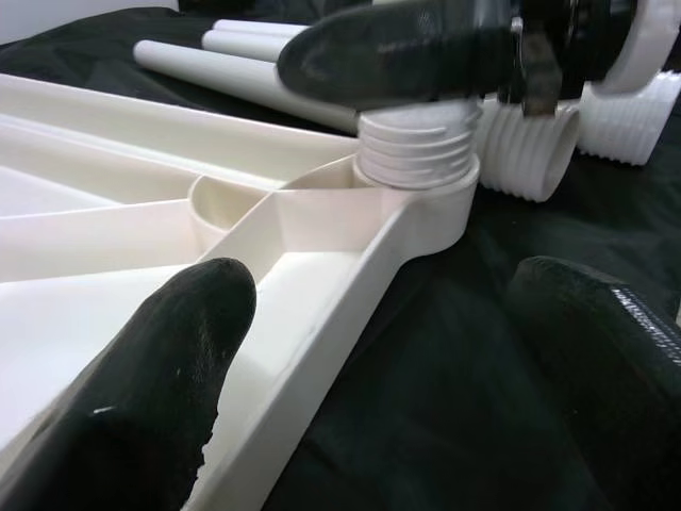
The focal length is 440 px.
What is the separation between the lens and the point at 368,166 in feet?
0.55

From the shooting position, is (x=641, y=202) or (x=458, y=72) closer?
(x=458, y=72)

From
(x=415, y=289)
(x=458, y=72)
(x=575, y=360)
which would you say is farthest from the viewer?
(x=415, y=289)

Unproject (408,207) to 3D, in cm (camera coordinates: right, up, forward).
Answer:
(2.4, 1.9, 16.8)

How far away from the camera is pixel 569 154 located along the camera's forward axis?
0.676ft

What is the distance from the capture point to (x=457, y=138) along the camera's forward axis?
0.501 feet

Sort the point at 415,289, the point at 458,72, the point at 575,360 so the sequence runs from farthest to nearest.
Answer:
the point at 415,289 → the point at 458,72 → the point at 575,360

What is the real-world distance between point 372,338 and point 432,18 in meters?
0.11

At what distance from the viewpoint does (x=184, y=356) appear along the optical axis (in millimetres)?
66

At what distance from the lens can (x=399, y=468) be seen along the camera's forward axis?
125 millimetres

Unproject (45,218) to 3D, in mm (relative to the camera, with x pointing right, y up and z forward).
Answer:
(-119, 15, 171)

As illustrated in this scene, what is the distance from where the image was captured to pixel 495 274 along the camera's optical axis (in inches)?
7.32

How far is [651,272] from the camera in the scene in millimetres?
182

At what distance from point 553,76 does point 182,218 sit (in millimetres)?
143

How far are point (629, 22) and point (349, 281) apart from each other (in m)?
0.11

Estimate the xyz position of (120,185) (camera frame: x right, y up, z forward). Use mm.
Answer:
(-119, 37, 229)

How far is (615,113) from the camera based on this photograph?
8.77 inches

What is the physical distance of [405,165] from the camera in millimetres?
160

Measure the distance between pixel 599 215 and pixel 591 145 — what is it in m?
0.05

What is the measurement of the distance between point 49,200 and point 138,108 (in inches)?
2.85

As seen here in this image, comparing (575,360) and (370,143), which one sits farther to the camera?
(370,143)

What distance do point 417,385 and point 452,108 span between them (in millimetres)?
93

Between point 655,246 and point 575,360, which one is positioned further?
point 655,246
